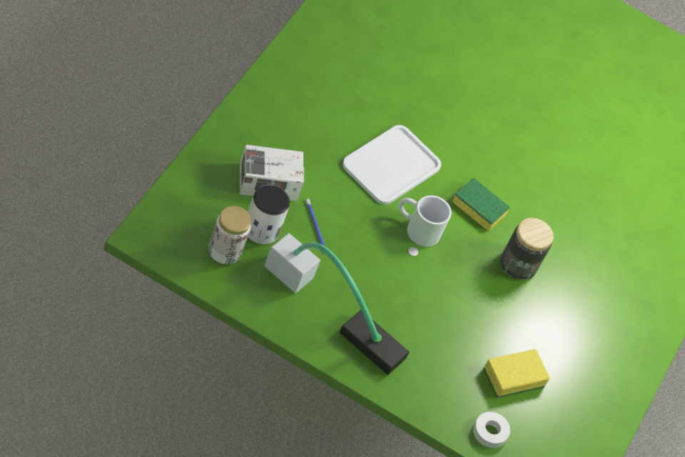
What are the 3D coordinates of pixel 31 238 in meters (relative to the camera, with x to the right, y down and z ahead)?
(-0.741, 0.025, 4.458)

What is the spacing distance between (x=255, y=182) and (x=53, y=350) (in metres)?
0.798

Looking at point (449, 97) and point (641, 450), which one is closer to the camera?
point (449, 97)

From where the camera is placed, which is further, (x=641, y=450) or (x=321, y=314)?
(x=641, y=450)

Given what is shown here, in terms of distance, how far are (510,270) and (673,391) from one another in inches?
38.88

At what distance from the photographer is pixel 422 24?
4218 millimetres

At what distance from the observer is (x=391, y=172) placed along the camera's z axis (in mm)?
3942

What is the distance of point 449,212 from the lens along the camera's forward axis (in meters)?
3.821

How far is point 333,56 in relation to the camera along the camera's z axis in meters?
4.099

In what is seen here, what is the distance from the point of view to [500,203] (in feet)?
12.888

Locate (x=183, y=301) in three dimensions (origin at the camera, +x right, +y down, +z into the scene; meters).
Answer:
(-0.380, 0.174, 4.456)

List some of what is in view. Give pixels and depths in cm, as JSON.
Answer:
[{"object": "box", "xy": [271, 170], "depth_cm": 378.9}, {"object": "mug", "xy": [427, 219], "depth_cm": 389.0}]

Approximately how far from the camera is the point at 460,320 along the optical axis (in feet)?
12.351

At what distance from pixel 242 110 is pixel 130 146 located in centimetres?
80.8

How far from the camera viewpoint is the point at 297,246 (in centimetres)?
368.8

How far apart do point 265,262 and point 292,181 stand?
0.608 feet

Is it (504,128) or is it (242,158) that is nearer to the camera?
(242,158)

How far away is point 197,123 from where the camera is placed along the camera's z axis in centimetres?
478.0
